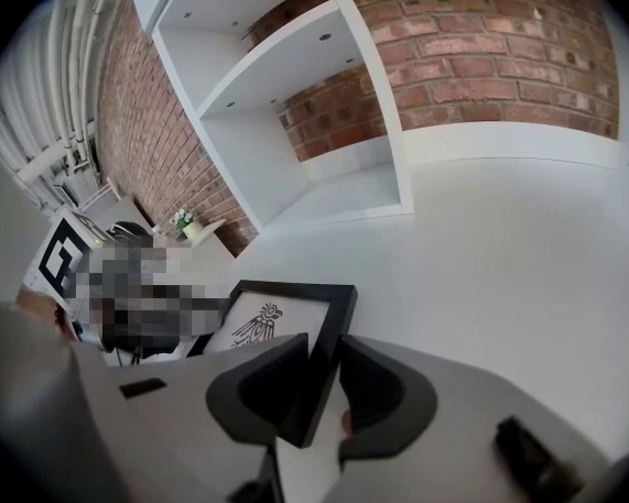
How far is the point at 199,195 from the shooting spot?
867 millimetres

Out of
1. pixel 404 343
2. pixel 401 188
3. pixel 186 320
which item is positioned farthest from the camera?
pixel 401 188

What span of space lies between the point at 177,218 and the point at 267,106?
90.0 centimetres

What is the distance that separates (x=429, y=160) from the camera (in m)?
0.306

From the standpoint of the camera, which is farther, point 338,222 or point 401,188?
point 338,222

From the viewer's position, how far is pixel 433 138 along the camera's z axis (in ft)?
0.892

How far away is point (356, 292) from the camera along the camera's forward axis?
0.435 ft

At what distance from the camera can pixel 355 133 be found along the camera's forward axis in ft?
1.330

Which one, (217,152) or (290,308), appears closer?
(290,308)

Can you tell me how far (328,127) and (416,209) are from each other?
39.2 centimetres

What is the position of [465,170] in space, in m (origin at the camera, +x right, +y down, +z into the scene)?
(0.280, -0.155, 0.225)

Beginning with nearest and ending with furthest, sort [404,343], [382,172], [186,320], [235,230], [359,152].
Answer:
[404,343] → [186,320] → [382,172] → [359,152] → [235,230]

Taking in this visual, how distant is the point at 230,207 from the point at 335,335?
90.9 cm

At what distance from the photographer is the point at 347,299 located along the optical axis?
0.126 meters

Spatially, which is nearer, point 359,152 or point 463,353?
point 463,353

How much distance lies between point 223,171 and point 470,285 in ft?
1.240

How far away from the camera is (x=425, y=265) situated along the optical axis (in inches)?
5.20

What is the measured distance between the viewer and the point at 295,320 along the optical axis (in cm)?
13.4

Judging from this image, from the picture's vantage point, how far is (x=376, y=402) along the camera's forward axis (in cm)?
6.3

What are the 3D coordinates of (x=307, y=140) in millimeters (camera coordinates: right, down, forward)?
(-24, -350, 470)

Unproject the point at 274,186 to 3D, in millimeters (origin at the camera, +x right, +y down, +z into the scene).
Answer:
(-91, -148, 364)

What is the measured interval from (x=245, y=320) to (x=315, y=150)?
20.32 inches

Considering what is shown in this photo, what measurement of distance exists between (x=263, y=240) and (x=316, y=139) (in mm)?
367
